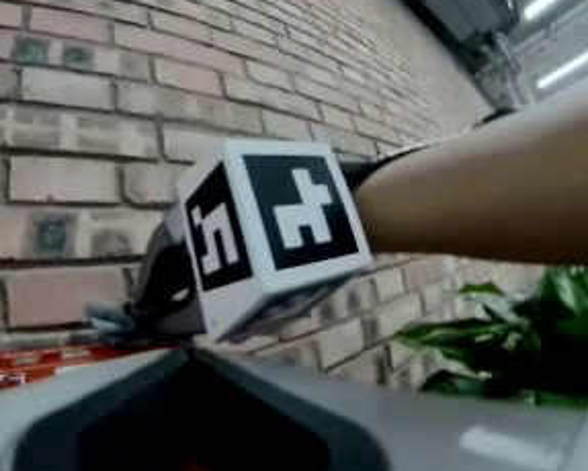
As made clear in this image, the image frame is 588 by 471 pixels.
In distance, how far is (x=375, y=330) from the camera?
559mm

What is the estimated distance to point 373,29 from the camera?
1.189m

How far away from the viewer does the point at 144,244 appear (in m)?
0.299

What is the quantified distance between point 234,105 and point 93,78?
0.222 metres

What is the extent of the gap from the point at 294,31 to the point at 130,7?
0.434 meters

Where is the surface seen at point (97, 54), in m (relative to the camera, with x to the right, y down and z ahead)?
(-0.240, -0.240, 0.302)

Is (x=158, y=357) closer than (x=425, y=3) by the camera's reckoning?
Yes

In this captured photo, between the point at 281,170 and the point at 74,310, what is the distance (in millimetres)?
238

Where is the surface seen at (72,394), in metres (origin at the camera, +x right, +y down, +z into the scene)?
(-0.050, 0.041, 0.059)

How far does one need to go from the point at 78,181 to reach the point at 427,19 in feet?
10.926

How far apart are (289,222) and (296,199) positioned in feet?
0.039

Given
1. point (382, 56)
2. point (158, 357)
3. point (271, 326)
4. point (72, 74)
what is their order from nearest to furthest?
point (158, 357) < point (271, 326) < point (72, 74) < point (382, 56)

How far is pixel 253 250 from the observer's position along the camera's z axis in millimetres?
117

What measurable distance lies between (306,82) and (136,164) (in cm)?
45.3

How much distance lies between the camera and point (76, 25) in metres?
0.287

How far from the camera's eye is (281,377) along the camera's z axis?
0.313 feet

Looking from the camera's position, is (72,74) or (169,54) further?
(169,54)

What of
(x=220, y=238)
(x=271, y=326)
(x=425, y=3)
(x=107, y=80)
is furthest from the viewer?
(x=425, y=3)

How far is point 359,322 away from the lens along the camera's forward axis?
0.529 m

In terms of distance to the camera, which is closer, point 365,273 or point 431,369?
point 365,273

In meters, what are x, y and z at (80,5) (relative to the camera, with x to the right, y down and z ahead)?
(-0.279, -0.337, 0.297)

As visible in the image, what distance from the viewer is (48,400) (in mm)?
51

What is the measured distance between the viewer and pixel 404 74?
4.005 ft
